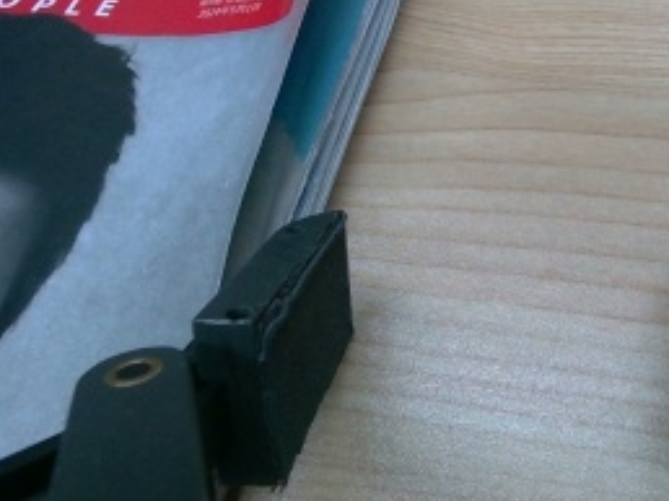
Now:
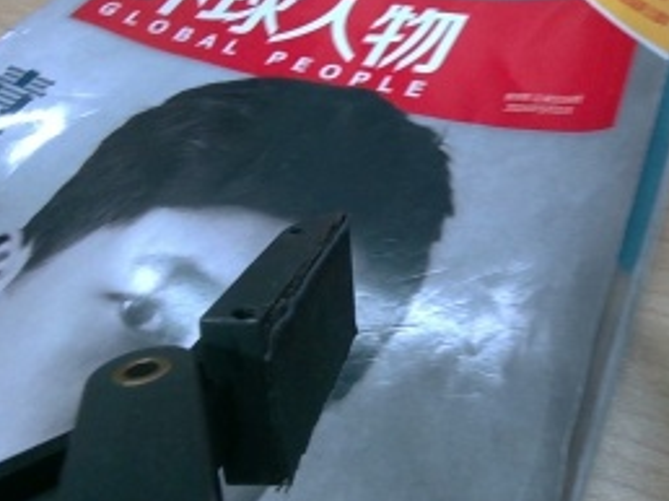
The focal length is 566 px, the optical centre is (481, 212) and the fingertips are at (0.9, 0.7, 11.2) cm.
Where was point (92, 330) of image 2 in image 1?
out of view
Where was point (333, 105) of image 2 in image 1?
[7, 35]
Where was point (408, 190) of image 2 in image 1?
[87, 115]
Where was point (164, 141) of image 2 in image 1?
out of view
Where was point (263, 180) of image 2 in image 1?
out of view
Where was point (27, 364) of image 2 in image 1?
out of view
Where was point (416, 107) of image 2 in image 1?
[105, 27]
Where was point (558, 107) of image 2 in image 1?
[248, 5]
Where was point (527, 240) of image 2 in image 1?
[205, 145]
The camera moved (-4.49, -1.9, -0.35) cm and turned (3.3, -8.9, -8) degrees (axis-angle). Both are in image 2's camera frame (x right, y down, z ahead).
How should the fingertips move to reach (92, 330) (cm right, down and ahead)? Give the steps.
In image 1: out of view, so can't triangulate
Estimated depth: about 12.5 cm
Right of the camera = (x - centre x) * depth / focal length = (92 - 481) * 12.5 / 566 = -8.6 cm
Down from the camera = (y - centre y) * depth / focal length = (330 - 212) * 12.5 / 566 = 2.6 cm
From the fingertips = (right, down, depth) - fingertips = (-8.6, 2.6, 12.5) - (0.9, 0.7, 11.2) = (-9.5, 1.9, 1.3) cm
Between the fingers? no
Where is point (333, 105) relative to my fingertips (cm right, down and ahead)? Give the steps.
In image 1: (7, 35)
Lens distortion: small
Corrected for the turn = (7, 35) rotated by (-3.3, 8.9, 8) degrees = (169, 35)
Shift in x = 169 - 333 = -164 px
Pixels from centre = 169 - 481 = -312 px
Depth = (focal length * move right - pixels from centre * move ahead) / shift = (566 * (-4.49) - (-312) * (-0.35)) / (-164) = (-2541.34 - 109.2) / (-164) = -2650.54 / (-164) = 16.2 cm
Right of the camera = (x - centre x) * depth / focal length = (333 - 481) * 16.2 / 566 = -4.2 cm
Down from the camera = (y - centre y) * depth / focal length = (105 - 212) * 16.2 / 566 = -3.1 cm
From the fingertips = (right, down, depth) - fingertips = (-4.2, -3.1, 16.2) - (0.9, 0.7, 11.2) = (-5.1, -3.8, 5.0) cm
Between the fingers? no
